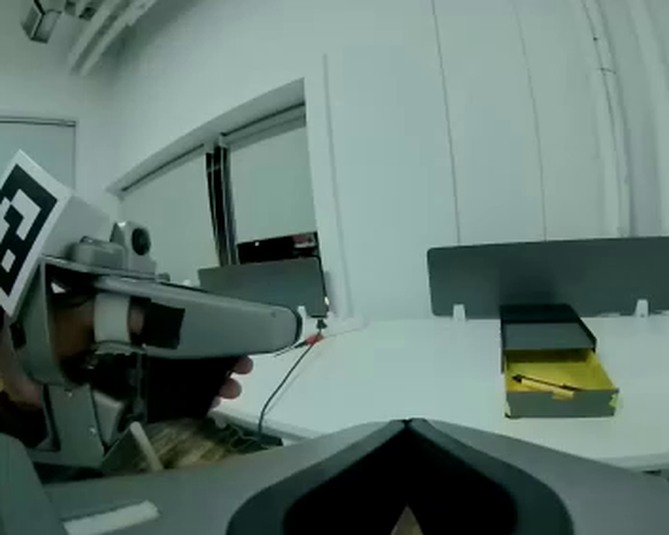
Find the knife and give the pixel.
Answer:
[550,386]

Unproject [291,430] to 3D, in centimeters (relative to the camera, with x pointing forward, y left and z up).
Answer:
(50.2, 9.1, -30.2)

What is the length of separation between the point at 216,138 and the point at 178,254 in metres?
0.837

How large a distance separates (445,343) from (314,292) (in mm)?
573

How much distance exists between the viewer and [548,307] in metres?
0.610

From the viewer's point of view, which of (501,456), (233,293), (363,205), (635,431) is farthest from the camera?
(233,293)

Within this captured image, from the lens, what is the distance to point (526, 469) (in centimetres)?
5.4

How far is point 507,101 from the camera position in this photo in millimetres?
769

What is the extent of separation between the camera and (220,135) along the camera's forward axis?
5.341ft

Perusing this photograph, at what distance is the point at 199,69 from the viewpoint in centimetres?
149.0

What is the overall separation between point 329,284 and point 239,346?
3.434 feet

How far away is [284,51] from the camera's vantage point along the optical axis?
3.882 ft

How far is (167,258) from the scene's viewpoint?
2.087 m

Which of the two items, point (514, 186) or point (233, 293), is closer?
point (514, 186)

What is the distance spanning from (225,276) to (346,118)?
913 millimetres

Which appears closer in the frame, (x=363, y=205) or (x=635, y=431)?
(x=635, y=431)

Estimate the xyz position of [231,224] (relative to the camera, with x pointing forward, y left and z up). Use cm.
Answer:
(172.1, 61.4, 25.7)

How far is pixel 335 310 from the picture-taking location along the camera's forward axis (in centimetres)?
119.7
